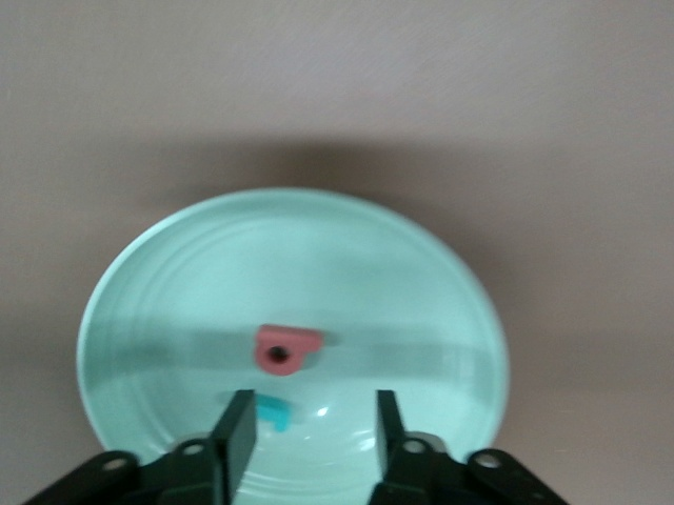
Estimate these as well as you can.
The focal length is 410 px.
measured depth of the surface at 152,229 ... 6.5 in
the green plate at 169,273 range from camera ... 7.3 in
